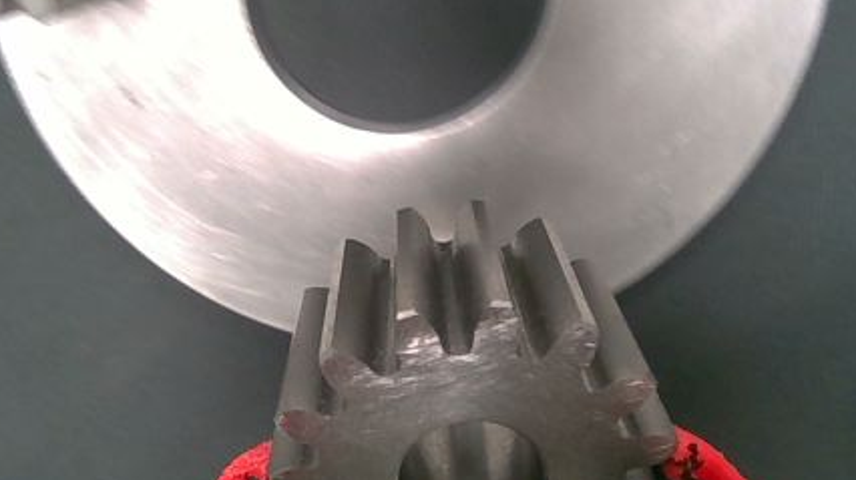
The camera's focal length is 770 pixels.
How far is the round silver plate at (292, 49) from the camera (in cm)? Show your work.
Actual span ≈ 13.2 cm
Edges: (1, 49), (810, 49)
Span in pixels = 810 - 1 = 809 px
Distance from the camera = focal length × actual span / span in pixels = 770 × 13.2 / 809 = 12.6 cm
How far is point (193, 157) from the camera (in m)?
0.135
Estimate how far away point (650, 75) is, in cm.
12.5
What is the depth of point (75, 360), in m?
0.163
